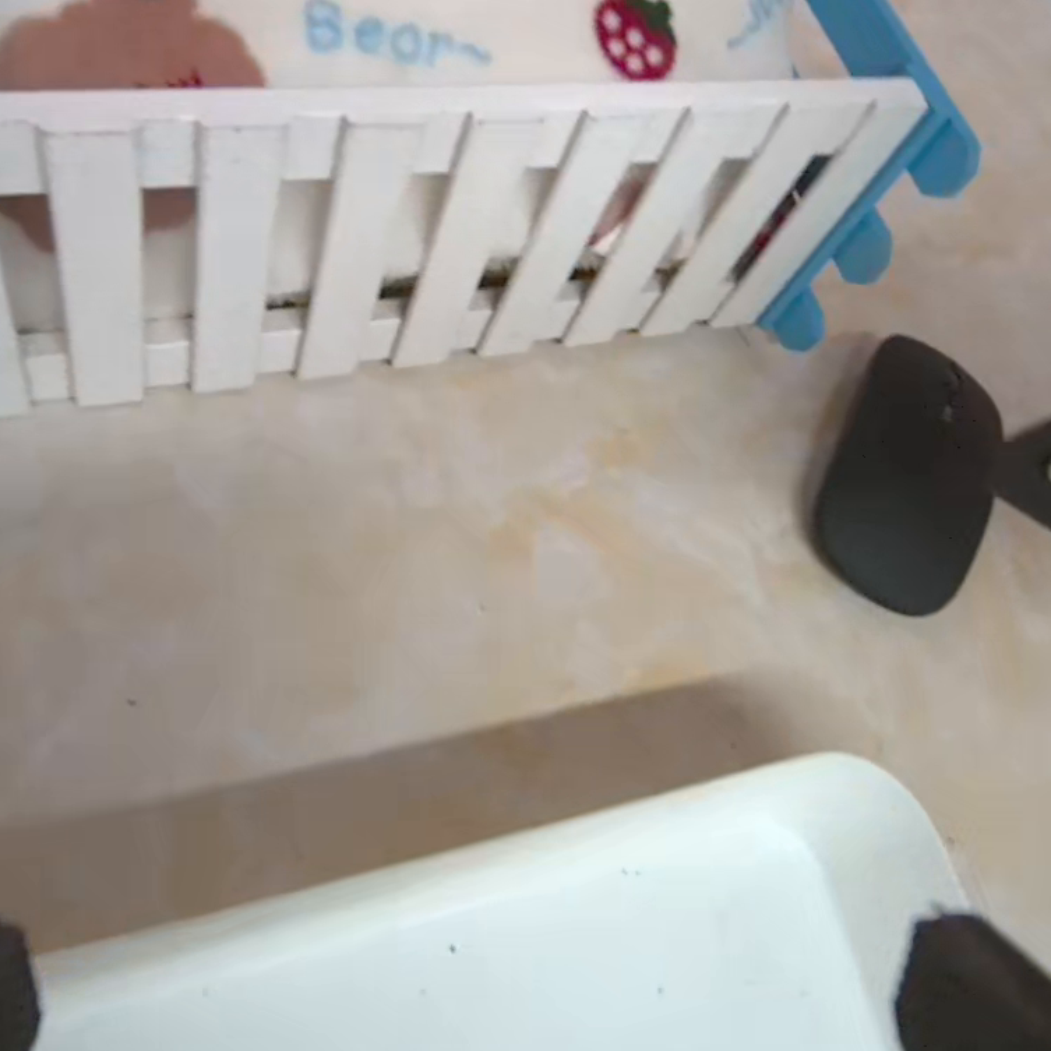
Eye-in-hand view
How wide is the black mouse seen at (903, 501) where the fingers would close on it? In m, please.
About 0.061 m
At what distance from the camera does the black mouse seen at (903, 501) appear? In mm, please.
About 327 mm
